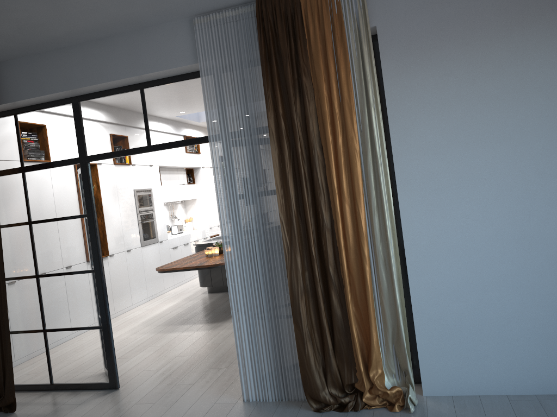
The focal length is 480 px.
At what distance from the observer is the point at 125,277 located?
7817 mm

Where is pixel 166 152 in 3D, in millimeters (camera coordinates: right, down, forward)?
(-2249, -864, 9657)

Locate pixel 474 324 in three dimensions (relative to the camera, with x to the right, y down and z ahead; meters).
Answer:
(1.37, 0.90, 3.39)

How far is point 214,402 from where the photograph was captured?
151 inches

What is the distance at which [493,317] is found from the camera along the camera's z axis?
335 cm

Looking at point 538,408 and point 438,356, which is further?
point 438,356

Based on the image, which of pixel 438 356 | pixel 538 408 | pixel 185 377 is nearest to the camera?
pixel 538 408

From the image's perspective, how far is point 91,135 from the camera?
437cm

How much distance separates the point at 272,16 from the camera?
3568 millimetres

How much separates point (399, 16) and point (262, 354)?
272 centimetres

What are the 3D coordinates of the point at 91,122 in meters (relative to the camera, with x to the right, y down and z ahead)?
(-1.69, -0.66, 4.36)

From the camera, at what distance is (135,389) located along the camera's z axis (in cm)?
436

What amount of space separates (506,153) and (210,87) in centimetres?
221

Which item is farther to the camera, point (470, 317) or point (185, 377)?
point (185, 377)

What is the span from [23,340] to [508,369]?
14.0 ft

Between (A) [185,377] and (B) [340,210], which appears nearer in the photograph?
(B) [340,210]

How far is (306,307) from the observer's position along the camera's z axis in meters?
3.50

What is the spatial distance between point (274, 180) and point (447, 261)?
1355mm

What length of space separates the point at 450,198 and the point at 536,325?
103 cm

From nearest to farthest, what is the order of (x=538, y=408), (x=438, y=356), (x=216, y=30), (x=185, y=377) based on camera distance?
(x=538, y=408), (x=438, y=356), (x=216, y=30), (x=185, y=377)

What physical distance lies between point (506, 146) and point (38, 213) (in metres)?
4.05

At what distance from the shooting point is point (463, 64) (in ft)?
10.9

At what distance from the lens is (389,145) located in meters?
3.69
